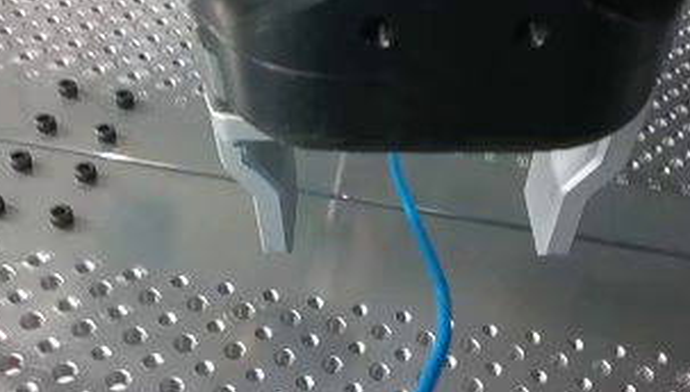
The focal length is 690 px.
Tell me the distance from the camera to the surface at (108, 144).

approximately 357 mm

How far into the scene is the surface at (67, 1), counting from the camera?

approximately 442 mm

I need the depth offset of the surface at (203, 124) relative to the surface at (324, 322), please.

approximately 80 mm

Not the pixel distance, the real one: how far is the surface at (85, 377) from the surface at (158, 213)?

approximately 89 mm

